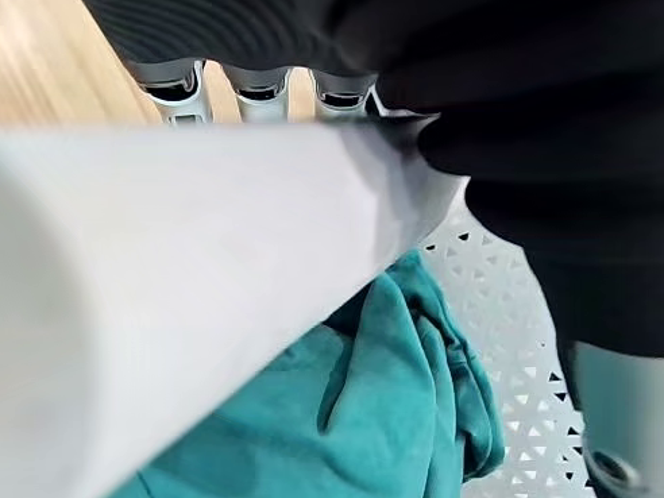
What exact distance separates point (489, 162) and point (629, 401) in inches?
2.14

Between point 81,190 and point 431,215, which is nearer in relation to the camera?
point 81,190

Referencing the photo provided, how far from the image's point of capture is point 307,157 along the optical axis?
0.225 feet

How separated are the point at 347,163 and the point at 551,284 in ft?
0.141

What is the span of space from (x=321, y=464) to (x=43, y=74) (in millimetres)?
172

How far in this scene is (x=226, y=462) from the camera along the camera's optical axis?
14.7 cm

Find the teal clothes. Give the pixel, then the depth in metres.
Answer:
(355, 437), 0.158 metres

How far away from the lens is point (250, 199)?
61mm

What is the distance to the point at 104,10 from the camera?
82 millimetres

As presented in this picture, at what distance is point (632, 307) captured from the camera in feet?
0.202

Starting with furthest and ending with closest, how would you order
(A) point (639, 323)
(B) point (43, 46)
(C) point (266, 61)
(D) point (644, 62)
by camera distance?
(B) point (43, 46), (C) point (266, 61), (A) point (639, 323), (D) point (644, 62)

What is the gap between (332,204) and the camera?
73 mm

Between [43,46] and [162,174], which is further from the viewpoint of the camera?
[43,46]

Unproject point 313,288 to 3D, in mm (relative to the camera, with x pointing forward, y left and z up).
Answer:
(74, 3, -7)

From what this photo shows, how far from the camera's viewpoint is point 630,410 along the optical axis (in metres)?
0.075

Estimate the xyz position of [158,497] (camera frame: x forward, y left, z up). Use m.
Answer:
(0.139, 0.056, -0.081)

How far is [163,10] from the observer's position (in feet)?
0.252
